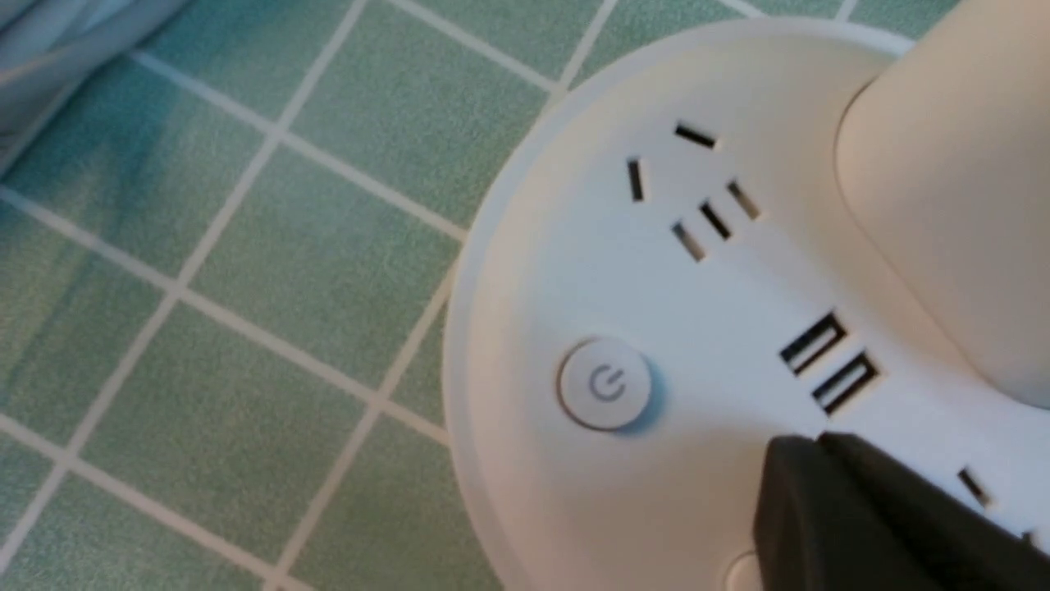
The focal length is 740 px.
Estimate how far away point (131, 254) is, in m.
0.148
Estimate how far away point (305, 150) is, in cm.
15.2
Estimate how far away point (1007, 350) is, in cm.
11.1
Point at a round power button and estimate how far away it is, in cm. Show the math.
Position in the image: (607, 384)
Opposite edges: (566, 359), (643, 411)
Apparent size = √((643 - 566)² + (411 - 359)²) = 93 px
Real size ≈ 1.5 cm
Depth = focal length × real size / apparent size = 740 × 1.5 / 93 = 11.9 cm
